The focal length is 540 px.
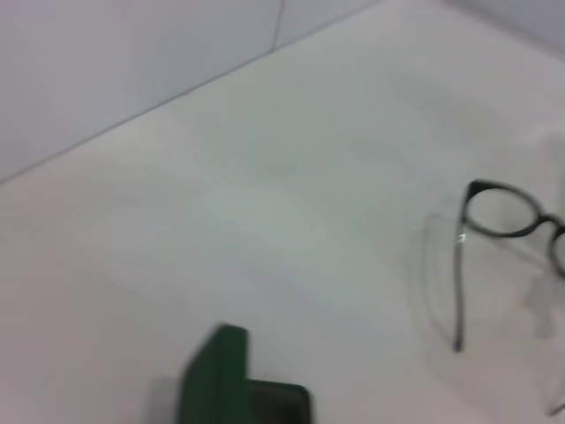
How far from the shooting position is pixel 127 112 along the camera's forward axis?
0.47 m

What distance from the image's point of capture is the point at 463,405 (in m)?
0.36

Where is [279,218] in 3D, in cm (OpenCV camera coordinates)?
(0.2, 0.3, 44.1)

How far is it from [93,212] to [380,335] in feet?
0.75

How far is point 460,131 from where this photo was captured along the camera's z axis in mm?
597

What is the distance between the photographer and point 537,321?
0.43m

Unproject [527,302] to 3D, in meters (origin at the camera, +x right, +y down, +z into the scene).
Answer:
(0.203, 0.072, 0.441)

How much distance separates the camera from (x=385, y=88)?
24.43 inches

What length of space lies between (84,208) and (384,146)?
296mm

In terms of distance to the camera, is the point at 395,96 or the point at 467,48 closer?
the point at 395,96

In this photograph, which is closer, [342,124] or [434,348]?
[434,348]

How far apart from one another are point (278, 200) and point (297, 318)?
0.379 feet

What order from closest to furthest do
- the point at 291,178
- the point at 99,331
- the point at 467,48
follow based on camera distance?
the point at 99,331, the point at 291,178, the point at 467,48

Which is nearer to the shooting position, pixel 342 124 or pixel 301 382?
pixel 301 382

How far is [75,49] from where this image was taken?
0.38 m

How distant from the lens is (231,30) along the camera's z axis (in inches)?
20.32

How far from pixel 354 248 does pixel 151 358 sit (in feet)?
0.61

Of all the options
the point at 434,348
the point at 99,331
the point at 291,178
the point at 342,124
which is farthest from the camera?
the point at 342,124

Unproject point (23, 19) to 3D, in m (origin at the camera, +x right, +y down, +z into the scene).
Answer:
(-0.157, -0.121, 0.336)

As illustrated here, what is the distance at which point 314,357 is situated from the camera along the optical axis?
14.22 inches

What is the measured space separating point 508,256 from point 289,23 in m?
0.33

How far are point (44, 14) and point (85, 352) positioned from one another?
0.21m

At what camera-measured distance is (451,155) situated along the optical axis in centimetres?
56.2
